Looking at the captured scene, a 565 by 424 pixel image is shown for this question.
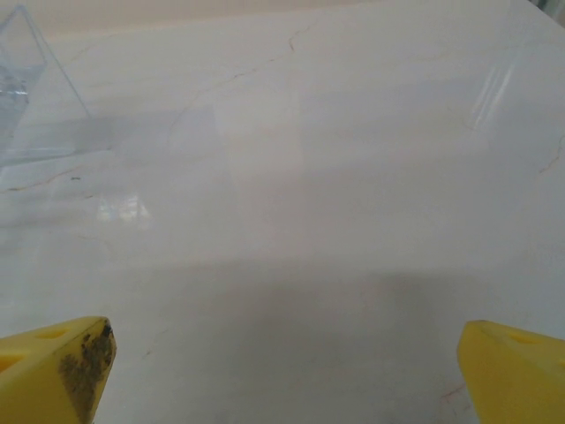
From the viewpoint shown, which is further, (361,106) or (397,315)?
(361,106)

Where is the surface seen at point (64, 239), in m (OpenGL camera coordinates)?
(-0.129, -0.017, -0.205)

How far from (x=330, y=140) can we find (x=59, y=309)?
190 mm

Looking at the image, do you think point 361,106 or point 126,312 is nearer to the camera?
point 126,312

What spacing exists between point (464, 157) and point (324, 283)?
0.128 metres

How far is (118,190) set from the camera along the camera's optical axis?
0.227 m

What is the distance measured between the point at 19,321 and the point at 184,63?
0.253 m

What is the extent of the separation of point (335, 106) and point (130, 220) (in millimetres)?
168

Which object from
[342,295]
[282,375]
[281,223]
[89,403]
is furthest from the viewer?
[281,223]

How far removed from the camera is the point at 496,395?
7.9 cm

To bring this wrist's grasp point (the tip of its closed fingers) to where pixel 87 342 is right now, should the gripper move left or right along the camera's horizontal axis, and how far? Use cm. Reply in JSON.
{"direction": "left", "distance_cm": 4.8}

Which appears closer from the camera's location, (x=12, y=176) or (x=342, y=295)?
(x=342, y=295)

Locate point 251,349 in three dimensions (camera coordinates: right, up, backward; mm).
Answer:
(-13, -62, -157)

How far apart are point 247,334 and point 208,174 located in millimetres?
111

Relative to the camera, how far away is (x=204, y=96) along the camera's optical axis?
28.7 centimetres

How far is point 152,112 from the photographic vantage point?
28.0cm

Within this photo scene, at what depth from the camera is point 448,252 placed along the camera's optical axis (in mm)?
179

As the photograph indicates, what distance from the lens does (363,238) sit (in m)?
0.189

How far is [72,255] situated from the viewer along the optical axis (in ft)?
0.647

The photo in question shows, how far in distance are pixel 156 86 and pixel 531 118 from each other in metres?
0.295

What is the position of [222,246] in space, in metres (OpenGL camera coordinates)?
(-0.032, -0.019, -0.193)

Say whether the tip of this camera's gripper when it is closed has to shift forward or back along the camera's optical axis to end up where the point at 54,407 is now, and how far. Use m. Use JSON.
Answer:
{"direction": "back", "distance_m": 0.022}

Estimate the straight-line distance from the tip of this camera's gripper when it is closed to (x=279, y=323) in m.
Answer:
0.072

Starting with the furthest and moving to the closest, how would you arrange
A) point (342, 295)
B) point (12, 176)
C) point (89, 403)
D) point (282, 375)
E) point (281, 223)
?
point (12, 176)
point (281, 223)
point (342, 295)
point (282, 375)
point (89, 403)

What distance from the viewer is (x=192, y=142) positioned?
251 mm

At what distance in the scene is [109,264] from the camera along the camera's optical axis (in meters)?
0.191

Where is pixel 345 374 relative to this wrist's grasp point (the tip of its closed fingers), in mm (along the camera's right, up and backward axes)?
(26, -35, -53)
